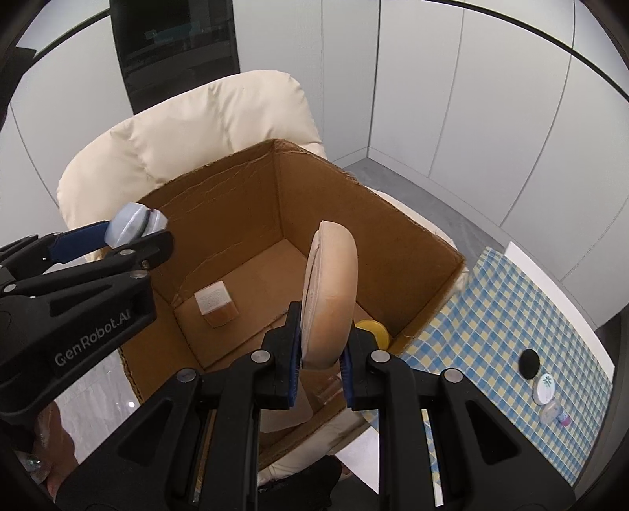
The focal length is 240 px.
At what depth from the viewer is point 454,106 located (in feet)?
2.705

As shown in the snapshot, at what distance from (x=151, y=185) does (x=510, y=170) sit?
1.242 m

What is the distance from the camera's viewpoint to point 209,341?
1.142 ft

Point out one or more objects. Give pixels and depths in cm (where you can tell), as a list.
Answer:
- black disc (529, 364)
- cream padded chair (177, 130): 33.4 cm
- small carton (216, 303): 33.4 cm
- white tin (545, 387)
- peach oval case (332, 283): 7.9 cm
- yellow round lid (374, 328)

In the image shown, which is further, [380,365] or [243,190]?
[243,190]

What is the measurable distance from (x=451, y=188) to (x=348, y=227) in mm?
1075

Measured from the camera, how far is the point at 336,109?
1041mm

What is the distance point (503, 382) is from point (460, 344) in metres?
0.112

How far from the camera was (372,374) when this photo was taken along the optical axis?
0.235 ft

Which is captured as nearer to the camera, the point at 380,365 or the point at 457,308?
the point at 380,365

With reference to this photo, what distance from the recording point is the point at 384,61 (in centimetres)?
92.9

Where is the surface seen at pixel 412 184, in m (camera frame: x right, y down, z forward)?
(0.550, -0.370, 1.283)

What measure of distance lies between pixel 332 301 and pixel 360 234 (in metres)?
0.226

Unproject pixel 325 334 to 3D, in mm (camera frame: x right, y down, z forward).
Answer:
(3, 28, 76)

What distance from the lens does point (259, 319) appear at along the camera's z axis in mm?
377

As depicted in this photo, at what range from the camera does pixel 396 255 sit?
0.260 metres

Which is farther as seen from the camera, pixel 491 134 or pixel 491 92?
pixel 491 134

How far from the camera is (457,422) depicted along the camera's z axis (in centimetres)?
4.3
